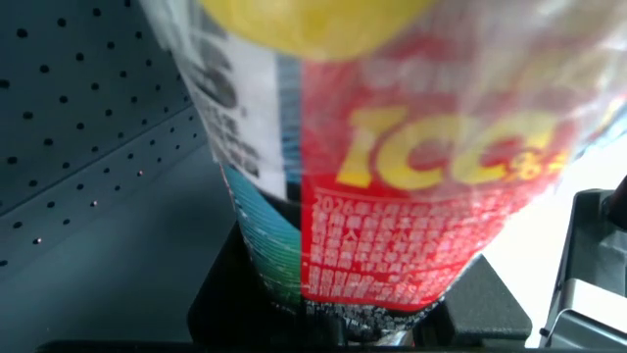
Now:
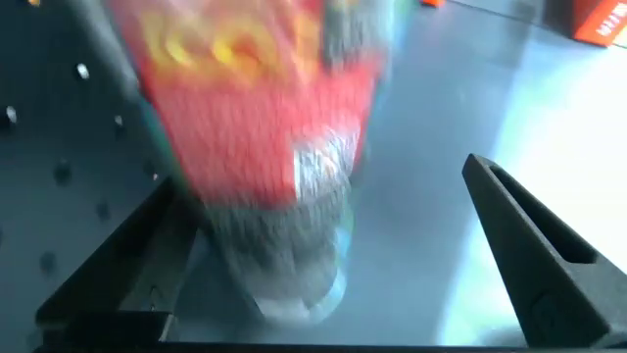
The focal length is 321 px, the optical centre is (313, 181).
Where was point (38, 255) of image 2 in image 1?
[104, 110]
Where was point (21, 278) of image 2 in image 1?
[96, 117]
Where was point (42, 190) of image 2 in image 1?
[113, 81]
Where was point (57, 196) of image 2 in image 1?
[117, 86]
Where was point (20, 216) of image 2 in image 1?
[103, 88]
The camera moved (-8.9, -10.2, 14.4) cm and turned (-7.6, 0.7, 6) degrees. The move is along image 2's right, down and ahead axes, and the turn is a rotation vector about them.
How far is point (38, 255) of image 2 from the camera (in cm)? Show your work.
Same point in image 1: (104, 110)
Lens distortion: small
Without the rotation = (104, 110) rotated by (7.6, -0.7, -6) degrees = (82, 87)
Parallax in y = 87 - 255 = -168 px
Pixels from centre = 87 - 181 = -94 px
Depth = (focal length * move down - pixels from centre * move ahead) / parallax = (321 * (-10.2) - (-94) * 14.4) / (-168) = (-3274.2 - (-1353.6)) / (-168) = -1920.6 / (-168) = 11.4 cm
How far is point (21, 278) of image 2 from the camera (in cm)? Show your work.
Same point in image 1: (96, 117)
Lens distortion: small
Without the rotation = (96, 117) rotated by (7.6, -0.7, -6) degrees = (75, 95)
Parallax in y = 95 - 278 = -183 px
Pixels from centre = 95 - 181 = -86 px
Depth = (focal length * move down - pixels from centre * move ahead) / parallax = (321 * (-10.2) - (-86) * 14.4) / (-183) = (-3274.2 - (-1238.4)) / (-183) = -2035.8 / (-183) = 11.1 cm
